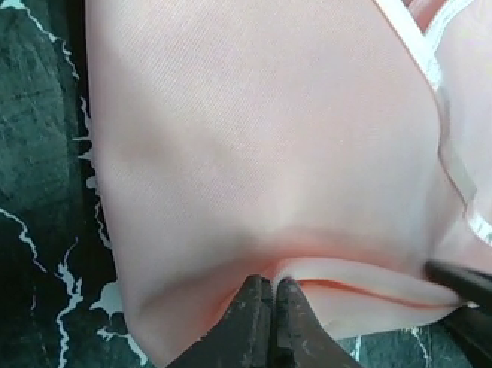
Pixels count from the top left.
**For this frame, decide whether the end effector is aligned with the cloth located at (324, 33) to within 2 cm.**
No

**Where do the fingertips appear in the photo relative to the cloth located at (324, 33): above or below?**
Below

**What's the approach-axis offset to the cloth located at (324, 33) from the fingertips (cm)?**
7.2

